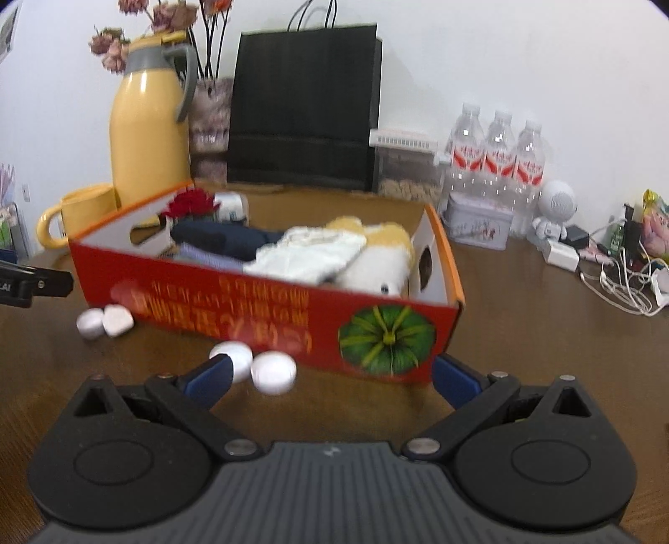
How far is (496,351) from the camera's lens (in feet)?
0.786

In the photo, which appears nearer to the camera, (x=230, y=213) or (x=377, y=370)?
(x=377, y=370)

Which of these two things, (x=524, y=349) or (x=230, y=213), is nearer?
(x=524, y=349)

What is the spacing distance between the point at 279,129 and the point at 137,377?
1.441 feet

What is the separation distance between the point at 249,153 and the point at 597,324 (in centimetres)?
59.5

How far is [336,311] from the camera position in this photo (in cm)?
18.2

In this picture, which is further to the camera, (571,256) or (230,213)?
(571,256)

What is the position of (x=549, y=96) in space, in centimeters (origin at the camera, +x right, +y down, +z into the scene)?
(41.6, -35.3, 41.4)

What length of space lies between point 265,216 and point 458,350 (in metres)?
0.297

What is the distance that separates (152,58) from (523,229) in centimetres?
71.3

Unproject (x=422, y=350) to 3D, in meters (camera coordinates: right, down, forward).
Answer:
(0.055, 0.043, 0.185)

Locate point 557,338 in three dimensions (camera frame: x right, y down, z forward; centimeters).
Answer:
(22.9, 6.0, 25.5)

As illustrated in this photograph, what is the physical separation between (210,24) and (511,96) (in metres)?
0.556

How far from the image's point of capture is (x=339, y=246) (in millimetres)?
263

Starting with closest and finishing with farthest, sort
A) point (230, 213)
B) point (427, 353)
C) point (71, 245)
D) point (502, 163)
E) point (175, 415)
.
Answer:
1. point (175, 415)
2. point (427, 353)
3. point (71, 245)
4. point (230, 213)
5. point (502, 163)

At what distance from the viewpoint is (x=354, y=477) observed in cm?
4.8

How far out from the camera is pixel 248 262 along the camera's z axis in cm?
26.3

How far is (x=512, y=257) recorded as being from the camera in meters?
0.434

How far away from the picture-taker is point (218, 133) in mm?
502

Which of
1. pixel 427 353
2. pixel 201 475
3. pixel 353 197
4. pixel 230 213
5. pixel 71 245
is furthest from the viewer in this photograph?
pixel 353 197

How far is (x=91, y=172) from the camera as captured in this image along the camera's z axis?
2.449ft

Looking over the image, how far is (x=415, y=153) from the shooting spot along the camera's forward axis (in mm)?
419

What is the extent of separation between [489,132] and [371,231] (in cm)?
37.4
